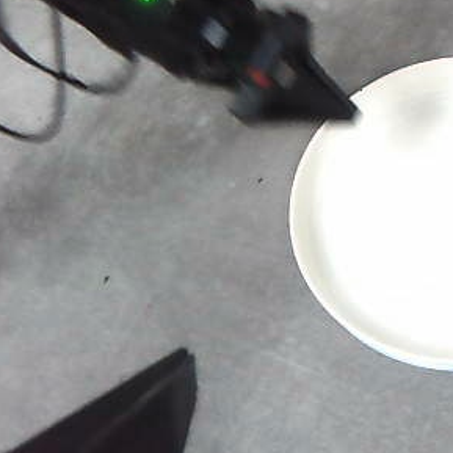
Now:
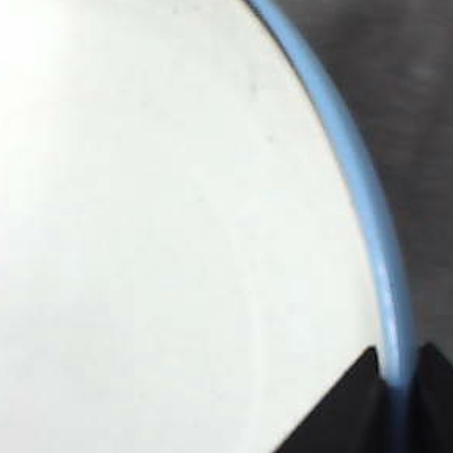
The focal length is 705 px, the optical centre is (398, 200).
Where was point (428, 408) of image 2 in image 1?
on the gripper
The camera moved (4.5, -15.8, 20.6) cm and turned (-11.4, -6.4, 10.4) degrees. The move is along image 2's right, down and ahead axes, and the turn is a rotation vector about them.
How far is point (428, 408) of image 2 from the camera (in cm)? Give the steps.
Same point in image 1: it moves with the camera, so can't triangulate
Depth ≈ 9.9 cm
